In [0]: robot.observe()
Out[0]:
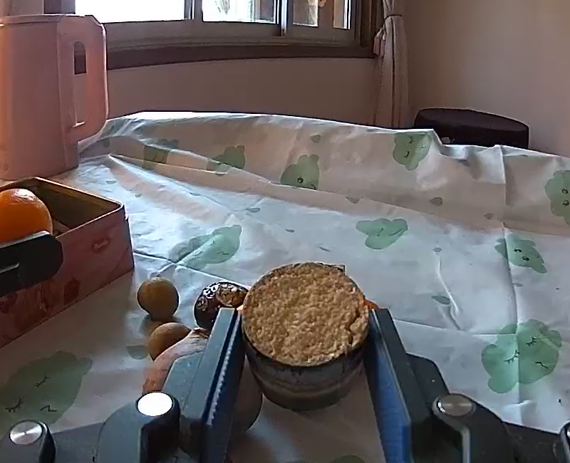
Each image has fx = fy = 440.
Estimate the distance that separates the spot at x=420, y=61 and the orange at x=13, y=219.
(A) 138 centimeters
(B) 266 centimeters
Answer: (B)
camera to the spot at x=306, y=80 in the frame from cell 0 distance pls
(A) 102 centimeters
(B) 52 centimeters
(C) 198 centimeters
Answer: (C)
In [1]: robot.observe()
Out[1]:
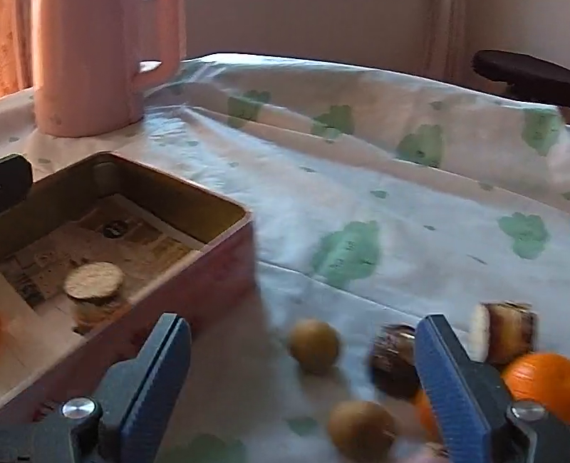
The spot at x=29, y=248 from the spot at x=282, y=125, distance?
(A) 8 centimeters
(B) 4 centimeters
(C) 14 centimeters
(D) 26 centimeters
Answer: (D)
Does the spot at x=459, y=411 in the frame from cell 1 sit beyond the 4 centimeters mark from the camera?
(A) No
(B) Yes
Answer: (B)
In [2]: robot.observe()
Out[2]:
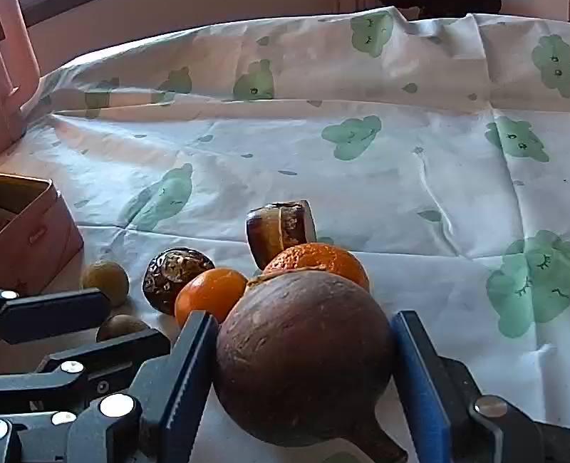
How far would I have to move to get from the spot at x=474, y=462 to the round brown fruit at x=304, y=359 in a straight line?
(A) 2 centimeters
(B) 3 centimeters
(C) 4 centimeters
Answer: (C)
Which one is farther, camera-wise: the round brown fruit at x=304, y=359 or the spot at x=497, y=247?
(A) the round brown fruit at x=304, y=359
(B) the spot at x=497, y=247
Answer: (B)
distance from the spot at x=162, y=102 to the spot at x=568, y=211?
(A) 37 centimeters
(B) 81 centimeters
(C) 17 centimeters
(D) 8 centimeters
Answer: (A)
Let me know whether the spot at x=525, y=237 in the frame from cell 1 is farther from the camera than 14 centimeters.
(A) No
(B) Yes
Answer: (B)
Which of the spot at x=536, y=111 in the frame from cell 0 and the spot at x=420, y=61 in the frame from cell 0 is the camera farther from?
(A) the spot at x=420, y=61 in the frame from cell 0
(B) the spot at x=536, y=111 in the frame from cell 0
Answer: (A)
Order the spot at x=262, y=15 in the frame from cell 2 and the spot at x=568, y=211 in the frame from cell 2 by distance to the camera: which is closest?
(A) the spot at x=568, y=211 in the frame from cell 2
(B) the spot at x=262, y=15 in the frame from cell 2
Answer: (A)
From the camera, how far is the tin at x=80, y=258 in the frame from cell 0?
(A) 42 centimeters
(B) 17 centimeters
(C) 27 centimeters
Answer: (C)
